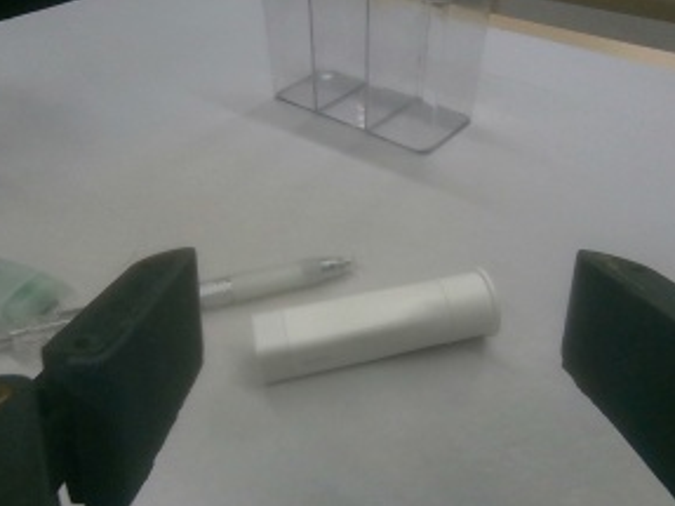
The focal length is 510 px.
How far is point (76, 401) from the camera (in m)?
0.062
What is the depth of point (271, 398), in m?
0.182
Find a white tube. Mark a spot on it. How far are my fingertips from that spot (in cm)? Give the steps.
Where the fingertips would meet: pixel (376, 272), depth ≈ 11.2 cm
White tube: pixel (375, 323), depth ≈ 18.0 cm
Ahead = object depth - fingertip depth = 18.0 - 11.2 = 6.8 cm
Right of the fingertips ≈ 0.5 cm
Down from the fingertips ≈ 2.2 cm
Total distance = √(ahead² + right² + down²) = √(6.8² + 0.5² + 2.2²) = 7.2 cm
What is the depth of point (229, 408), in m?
0.180
